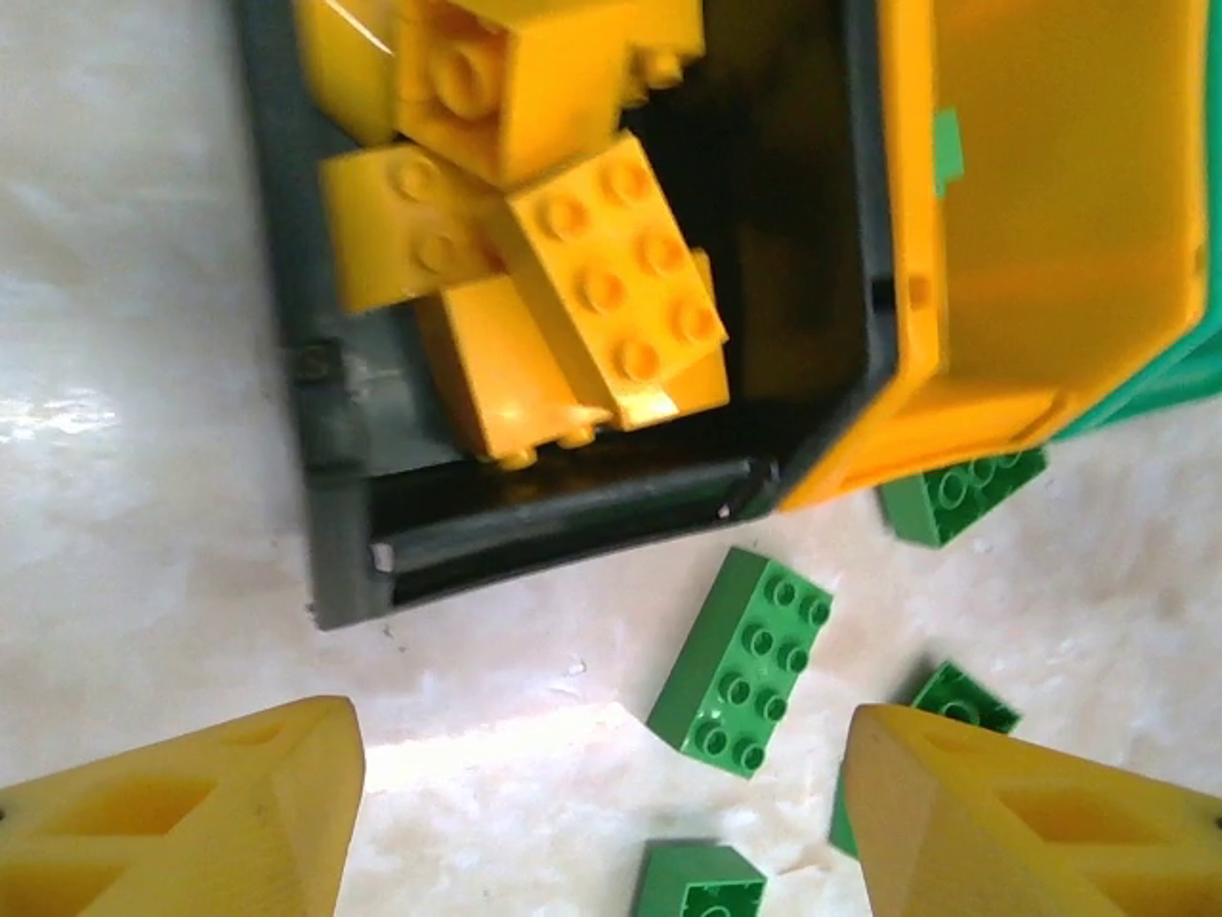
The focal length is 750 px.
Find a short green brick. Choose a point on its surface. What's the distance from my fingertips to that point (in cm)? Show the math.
Where the fingertips would meet: pixel (604, 739), depth ≈ 9.4 cm
Short green brick: pixel (722, 702), depth ≈ 22.4 cm
Ahead = object depth - fingertip depth = 22.4 - 9.4 = 13.0 cm
Right of the fingertips ≈ 3.6 cm
Down from the fingertips ≈ 3.7 cm
Distance = sqrt(ahead^2 + right^2 + down^2) = sqrt(13.0^2 + 3.6^2 + 3.7^2) = 14.0 cm
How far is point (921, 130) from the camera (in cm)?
15.3
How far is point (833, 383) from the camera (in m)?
0.164
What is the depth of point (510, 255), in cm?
15.6
